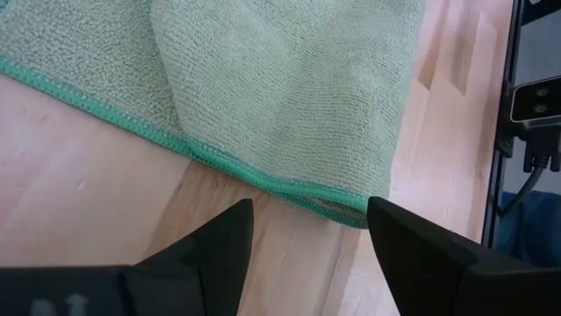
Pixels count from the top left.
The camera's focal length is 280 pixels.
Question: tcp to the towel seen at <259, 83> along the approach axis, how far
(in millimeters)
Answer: ~46 millimetres.

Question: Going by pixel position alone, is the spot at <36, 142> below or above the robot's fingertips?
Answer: Above.

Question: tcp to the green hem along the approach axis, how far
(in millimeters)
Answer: ~21 millimetres.

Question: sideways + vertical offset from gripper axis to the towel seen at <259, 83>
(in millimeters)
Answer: Left 22 millimetres, then up 43 millimetres.

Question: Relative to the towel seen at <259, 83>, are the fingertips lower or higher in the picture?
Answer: Lower.

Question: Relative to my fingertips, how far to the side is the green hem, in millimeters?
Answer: Left 7 millimetres.

